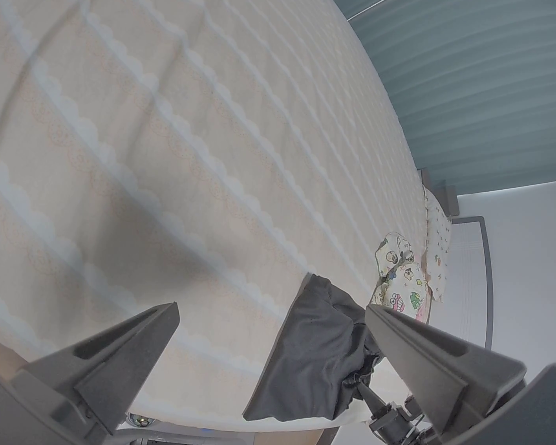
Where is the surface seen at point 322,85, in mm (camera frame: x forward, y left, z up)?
(385, -99, 297)

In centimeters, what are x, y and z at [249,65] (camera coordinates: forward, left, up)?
(24.3, 4.0, 22.5)

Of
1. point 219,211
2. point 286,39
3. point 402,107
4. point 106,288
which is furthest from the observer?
point 402,107

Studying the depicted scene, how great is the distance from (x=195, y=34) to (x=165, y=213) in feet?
0.754

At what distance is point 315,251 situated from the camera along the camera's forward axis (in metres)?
0.312

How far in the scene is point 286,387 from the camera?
0.230 m

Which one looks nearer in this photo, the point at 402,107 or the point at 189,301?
the point at 189,301

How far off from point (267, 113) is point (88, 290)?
0.284 meters

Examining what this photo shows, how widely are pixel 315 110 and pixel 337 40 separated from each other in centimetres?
46.4

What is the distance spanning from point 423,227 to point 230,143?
1.279 metres

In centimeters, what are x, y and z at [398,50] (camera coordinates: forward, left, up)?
(93.4, -79.1, 108.4)

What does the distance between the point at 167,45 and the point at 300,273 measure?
1.097 feet

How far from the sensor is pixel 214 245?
197 mm

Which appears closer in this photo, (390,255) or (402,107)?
(390,255)

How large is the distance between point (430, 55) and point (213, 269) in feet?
5.385

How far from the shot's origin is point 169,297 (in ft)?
0.530

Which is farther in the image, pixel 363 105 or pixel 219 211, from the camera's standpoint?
pixel 363 105

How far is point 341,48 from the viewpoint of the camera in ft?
1.751

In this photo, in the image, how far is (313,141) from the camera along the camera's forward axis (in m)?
0.335

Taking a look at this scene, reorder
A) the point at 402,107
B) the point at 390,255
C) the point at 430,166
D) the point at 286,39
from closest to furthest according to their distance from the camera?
the point at 286,39
the point at 390,255
the point at 402,107
the point at 430,166

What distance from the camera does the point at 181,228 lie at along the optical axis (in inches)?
6.91

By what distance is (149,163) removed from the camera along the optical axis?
156 millimetres

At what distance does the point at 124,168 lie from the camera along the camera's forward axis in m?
0.141
